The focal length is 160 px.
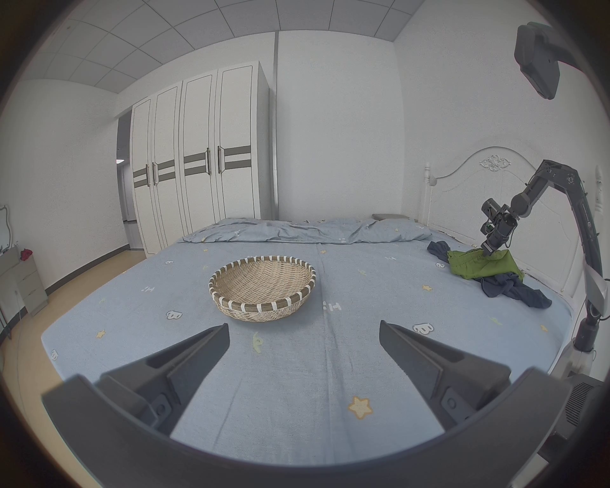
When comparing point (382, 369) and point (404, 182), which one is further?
point (404, 182)

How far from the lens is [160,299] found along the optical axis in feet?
1.274

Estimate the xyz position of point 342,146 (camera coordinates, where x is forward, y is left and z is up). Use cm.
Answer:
(166.7, -41.8, 109.7)

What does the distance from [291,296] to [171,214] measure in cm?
174.0

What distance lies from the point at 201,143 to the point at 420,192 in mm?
2139

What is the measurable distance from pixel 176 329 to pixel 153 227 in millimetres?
1801

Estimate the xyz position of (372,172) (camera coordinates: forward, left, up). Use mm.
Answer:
(1753, -785, 832)

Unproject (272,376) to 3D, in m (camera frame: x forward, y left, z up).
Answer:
(0.226, 0.055, -0.220)

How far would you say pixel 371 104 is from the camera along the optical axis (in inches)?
57.91

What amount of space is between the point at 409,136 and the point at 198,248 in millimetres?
2253

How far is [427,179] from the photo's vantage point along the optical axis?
4.056ft

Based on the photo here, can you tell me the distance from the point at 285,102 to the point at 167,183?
1513 mm

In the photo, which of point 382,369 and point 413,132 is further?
point 413,132

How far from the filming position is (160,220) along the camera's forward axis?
1388 mm

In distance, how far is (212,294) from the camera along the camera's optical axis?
1.025ft

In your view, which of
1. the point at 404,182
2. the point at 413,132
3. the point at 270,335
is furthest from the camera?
the point at 404,182

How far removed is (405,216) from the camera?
1.783m

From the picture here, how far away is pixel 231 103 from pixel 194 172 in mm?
695

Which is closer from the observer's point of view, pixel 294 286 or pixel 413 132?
pixel 294 286

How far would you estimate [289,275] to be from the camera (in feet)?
1.645

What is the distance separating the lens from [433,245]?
27.34 inches

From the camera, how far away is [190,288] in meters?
0.462

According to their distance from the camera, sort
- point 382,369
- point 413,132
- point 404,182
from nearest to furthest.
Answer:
point 382,369
point 413,132
point 404,182
